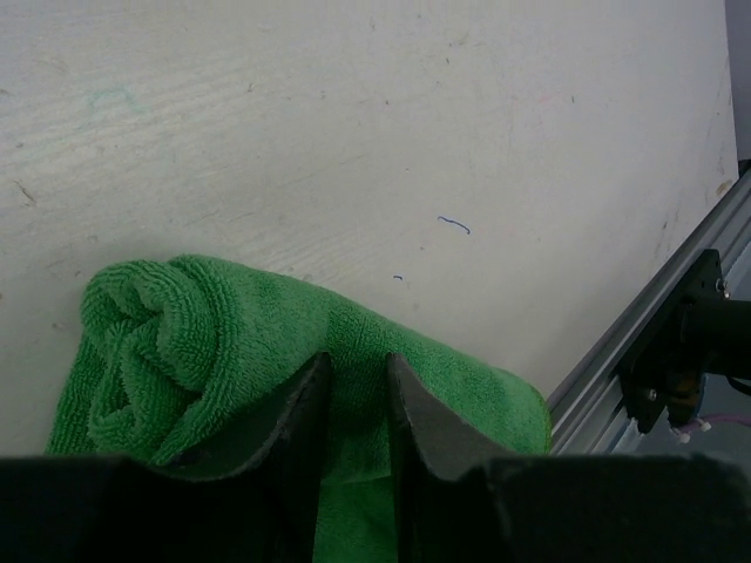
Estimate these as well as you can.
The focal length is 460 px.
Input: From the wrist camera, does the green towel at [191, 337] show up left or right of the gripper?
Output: Left.
